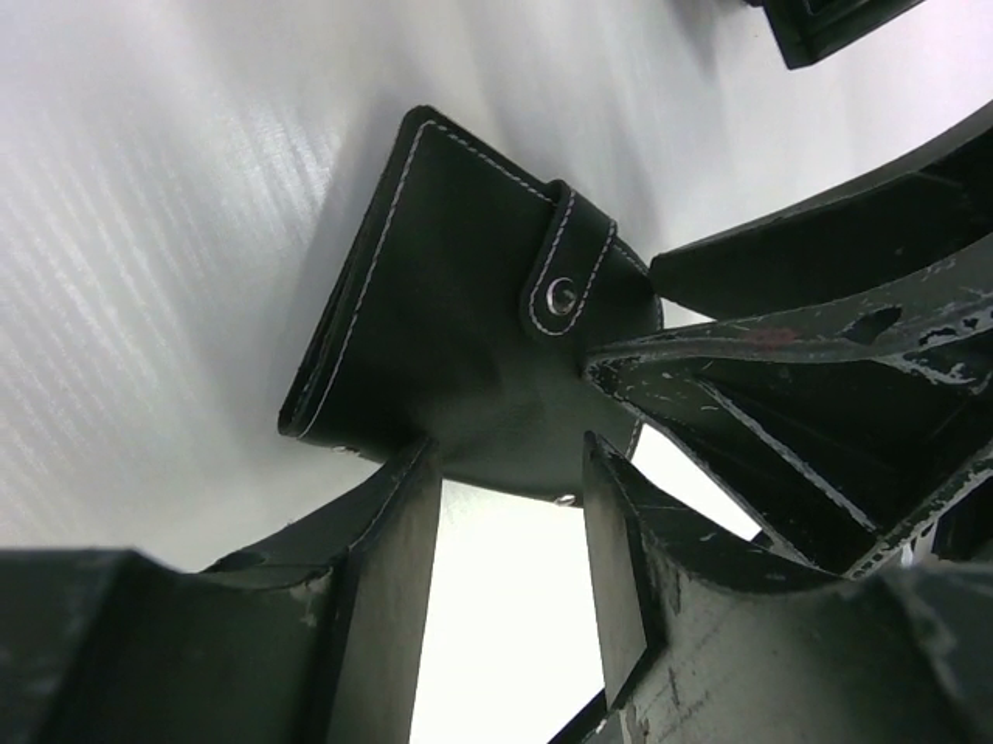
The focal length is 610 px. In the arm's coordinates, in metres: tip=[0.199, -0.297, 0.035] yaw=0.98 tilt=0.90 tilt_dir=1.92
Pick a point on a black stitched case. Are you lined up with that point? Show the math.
Black stitched case: at (484, 275)
Going straight down, the gripper lands at: (478, 438)
Offset right in the image: about -0.001 m
Offset up in the image: about 0.043 m
Image right, in the arm's axes = (cos(yaw), sin(yaw)) = (cos(0.98), sin(0.98)) = (0.557, 0.830)
Image up, in the arm's axes = (-sin(yaw), cos(yaw)) = (-0.830, 0.557)
Move = offset right * image right + offset up * image up = -0.001 * (0.557, 0.830) + 0.043 * (-0.830, 0.557) = (-0.036, 0.023) m
Target = tip + move = (0.199, -0.297) + (-0.036, 0.023) = (0.163, -0.274) m
Length of the move = sqrt((-0.036)^2 + 0.023^2) = 0.043 m
Lined up (within 0.02 m)? 0.043 >= 0.02, so no
